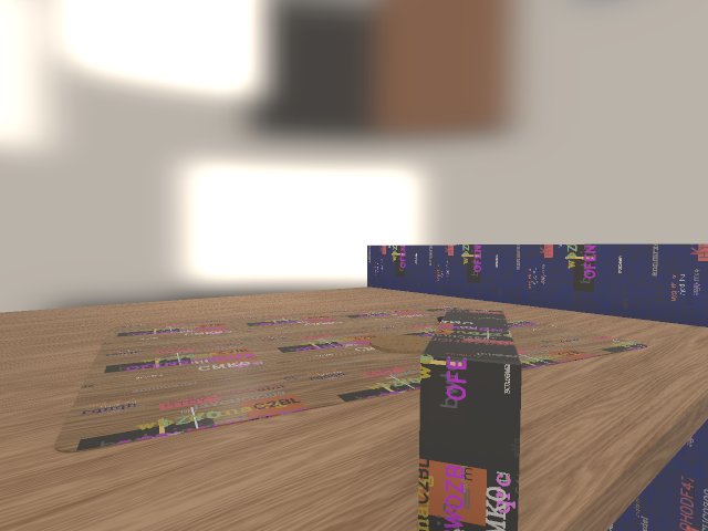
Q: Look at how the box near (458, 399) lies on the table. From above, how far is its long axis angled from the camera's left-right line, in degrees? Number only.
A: 72
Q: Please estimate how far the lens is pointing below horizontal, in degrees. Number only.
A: 2
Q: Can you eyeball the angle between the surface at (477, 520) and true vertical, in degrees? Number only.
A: 0
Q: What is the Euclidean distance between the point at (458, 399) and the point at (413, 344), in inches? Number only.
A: 14
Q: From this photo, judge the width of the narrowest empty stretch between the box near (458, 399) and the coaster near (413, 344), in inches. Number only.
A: 7
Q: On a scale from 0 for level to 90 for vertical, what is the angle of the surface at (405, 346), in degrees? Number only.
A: 2
